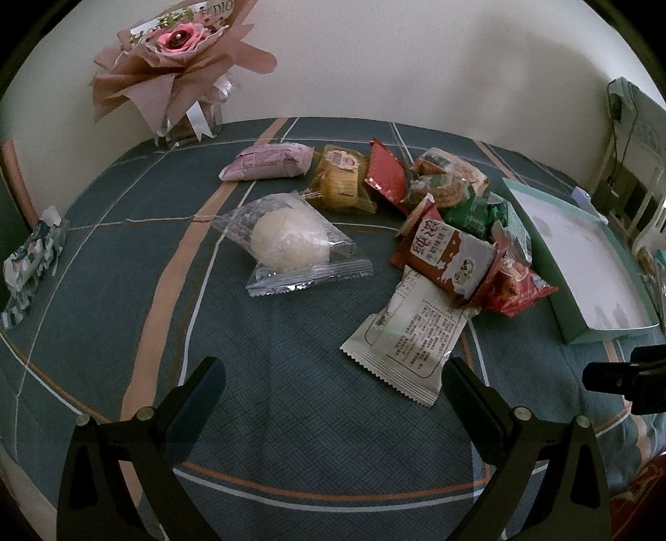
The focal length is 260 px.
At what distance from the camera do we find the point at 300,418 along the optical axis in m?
0.128

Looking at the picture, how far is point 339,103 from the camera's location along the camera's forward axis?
17.50 inches

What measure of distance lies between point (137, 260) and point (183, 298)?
87 millimetres

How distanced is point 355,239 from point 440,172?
0.508ft

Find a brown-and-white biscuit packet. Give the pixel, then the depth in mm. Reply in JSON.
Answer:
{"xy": [450, 259], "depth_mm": 157}

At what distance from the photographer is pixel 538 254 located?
20.0 cm

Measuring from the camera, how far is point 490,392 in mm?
72

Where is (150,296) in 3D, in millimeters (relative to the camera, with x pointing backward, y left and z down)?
(-172, 151, 9)

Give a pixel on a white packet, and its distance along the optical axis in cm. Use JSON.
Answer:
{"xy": [410, 339], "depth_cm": 14.2}

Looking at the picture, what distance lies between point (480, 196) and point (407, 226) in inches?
5.43

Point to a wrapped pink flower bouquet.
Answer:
(175, 62)

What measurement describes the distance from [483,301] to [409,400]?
0.264ft

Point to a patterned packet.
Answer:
(31, 266)

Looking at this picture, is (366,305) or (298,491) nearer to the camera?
(298,491)

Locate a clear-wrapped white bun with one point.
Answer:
(289, 246)

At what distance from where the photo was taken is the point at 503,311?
0.427ft

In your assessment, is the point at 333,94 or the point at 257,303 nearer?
the point at 257,303

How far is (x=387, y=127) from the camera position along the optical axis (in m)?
0.434

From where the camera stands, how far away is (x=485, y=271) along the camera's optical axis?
13.8 cm

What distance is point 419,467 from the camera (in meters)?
0.109

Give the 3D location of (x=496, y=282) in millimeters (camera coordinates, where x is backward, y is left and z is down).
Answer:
(-146, -111, -2)

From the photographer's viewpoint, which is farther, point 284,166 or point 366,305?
point 284,166
